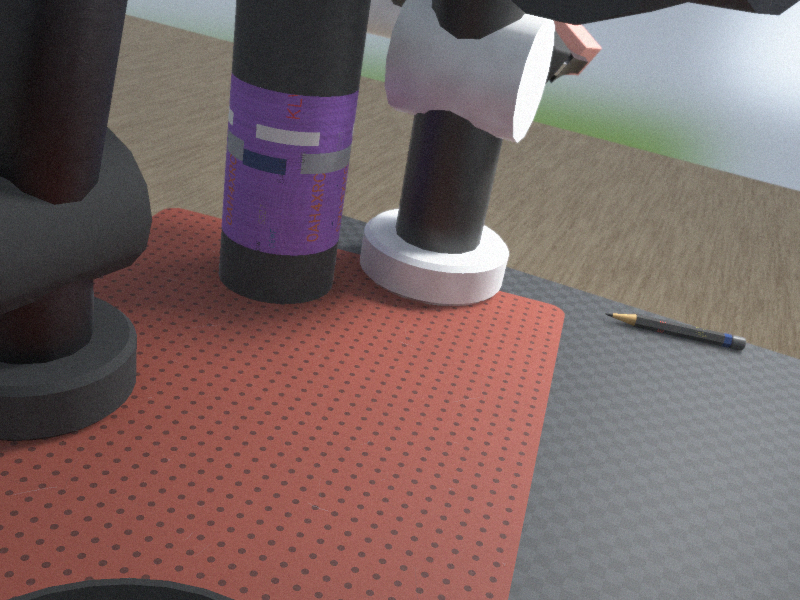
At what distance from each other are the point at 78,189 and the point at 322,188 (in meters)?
0.20

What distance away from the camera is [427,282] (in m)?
0.64

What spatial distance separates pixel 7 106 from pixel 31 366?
142 millimetres

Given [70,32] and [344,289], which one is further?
[344,289]

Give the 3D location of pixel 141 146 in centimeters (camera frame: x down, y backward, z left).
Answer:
(-65.4, -359.0, 110.2)

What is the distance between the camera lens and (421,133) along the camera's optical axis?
0.63 m

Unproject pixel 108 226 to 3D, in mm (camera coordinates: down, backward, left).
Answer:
(-38, -434, 150)

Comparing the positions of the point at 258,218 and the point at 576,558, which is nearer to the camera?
the point at 576,558

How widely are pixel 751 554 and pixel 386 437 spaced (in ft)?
0.69

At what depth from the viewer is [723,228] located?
3.84m

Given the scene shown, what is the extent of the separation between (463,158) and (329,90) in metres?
0.12

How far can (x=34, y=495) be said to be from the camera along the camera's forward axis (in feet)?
1.35

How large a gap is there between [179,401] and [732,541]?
32.3 cm

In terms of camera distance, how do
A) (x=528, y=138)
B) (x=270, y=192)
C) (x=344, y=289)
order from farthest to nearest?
(x=528, y=138) > (x=344, y=289) > (x=270, y=192)

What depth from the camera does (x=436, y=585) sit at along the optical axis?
0.40 m

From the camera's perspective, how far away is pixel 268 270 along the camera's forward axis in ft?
1.98

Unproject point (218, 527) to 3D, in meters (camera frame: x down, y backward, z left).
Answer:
(0.111, -0.411, 0.089)

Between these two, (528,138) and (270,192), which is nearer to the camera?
(270,192)

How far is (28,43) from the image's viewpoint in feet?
1.17

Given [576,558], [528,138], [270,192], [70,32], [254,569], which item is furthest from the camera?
[528,138]

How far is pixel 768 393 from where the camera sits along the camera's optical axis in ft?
2.03

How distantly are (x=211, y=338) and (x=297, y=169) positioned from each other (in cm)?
12.7

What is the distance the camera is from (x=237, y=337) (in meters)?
0.57
